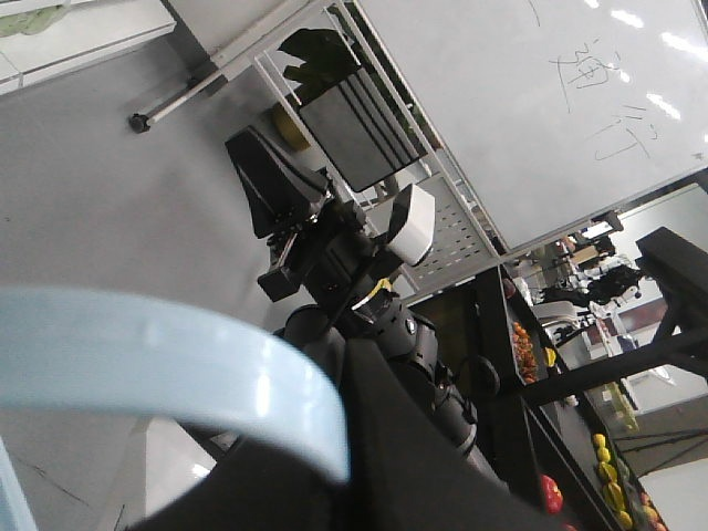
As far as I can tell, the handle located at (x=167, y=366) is 0.06m from the camera.
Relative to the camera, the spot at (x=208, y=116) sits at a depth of 2.31m.
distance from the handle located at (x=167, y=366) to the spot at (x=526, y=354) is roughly 2.17m
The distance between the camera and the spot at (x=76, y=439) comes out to 1.16m.
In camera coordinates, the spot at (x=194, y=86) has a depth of 2.16m.
